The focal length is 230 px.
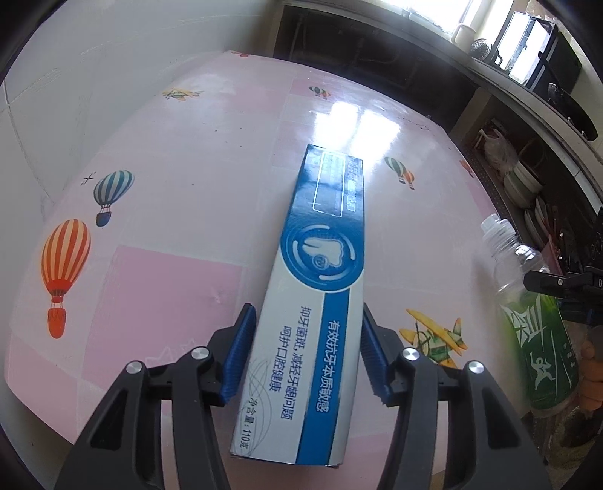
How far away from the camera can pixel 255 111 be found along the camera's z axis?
9.68 inches

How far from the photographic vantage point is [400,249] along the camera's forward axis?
18.2 centimetres

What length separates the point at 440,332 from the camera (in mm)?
149

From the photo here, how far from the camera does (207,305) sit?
0.409 ft

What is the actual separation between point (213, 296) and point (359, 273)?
0.273 feet

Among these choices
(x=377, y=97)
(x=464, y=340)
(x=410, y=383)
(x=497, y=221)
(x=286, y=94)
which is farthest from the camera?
(x=377, y=97)

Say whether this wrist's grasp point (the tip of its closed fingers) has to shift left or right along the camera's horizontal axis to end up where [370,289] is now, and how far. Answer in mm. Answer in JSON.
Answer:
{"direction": "right", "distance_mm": 48}

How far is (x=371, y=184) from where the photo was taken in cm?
21.7

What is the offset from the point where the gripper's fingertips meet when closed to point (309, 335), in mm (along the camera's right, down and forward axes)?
(3, 0, -37)

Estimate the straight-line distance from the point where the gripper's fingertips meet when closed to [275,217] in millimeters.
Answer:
74

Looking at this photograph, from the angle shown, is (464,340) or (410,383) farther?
(464,340)

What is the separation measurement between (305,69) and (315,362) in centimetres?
55.0

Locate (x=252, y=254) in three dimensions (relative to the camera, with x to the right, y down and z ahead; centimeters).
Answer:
(-3.2, 0.1, 14.9)

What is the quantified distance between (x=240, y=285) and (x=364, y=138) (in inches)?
9.67

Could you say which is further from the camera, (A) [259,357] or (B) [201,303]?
(B) [201,303]

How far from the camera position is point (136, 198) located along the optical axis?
14.7 cm

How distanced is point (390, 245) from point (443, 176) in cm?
19.7

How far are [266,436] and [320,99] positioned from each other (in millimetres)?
401

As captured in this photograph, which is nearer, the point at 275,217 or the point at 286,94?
the point at 275,217

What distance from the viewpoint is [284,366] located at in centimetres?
8.5

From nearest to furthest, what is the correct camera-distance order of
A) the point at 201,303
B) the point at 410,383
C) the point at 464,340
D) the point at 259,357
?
the point at 410,383
the point at 259,357
the point at 201,303
the point at 464,340

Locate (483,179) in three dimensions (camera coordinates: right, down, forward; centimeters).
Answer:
(74.4, -30.4, 69.6)

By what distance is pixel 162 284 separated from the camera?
0.404 ft

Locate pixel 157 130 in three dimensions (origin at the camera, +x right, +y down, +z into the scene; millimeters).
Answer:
(-158, -135, 193)

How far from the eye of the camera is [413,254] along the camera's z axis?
18.2cm

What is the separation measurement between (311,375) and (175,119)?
11.20 inches

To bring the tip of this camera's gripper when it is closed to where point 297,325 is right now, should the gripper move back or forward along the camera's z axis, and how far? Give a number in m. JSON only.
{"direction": "back", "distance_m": 0.035}
